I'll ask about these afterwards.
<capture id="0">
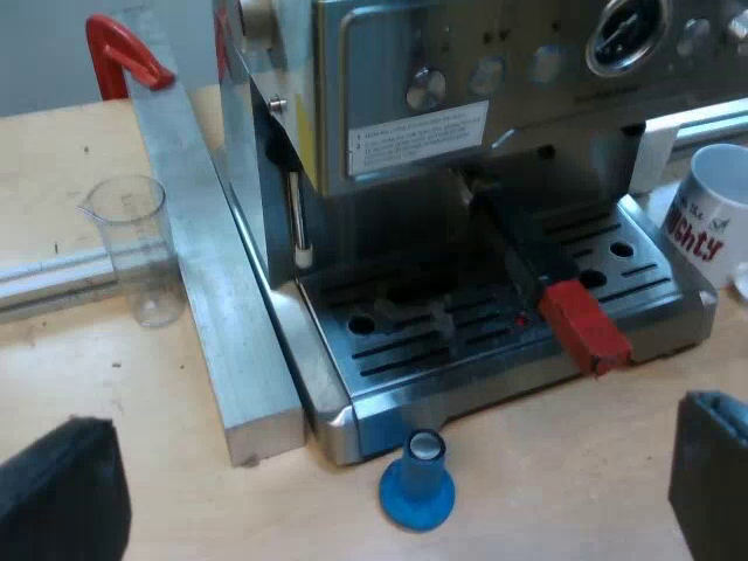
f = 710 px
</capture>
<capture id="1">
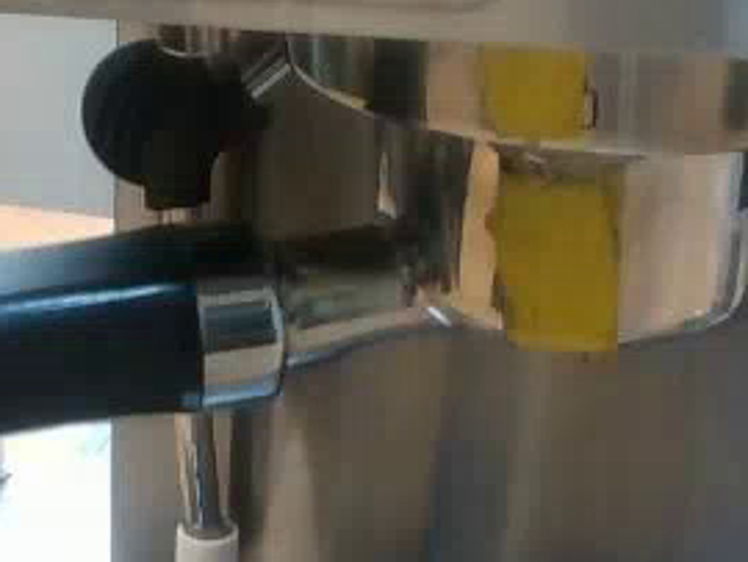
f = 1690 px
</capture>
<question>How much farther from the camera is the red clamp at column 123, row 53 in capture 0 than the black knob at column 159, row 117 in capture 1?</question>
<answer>398 mm</answer>
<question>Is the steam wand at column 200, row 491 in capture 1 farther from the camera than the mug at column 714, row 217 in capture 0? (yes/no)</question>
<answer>No</answer>
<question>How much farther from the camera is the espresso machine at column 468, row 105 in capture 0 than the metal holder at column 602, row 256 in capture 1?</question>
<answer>103 mm</answer>
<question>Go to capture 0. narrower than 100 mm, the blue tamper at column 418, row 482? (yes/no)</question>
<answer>Yes</answer>
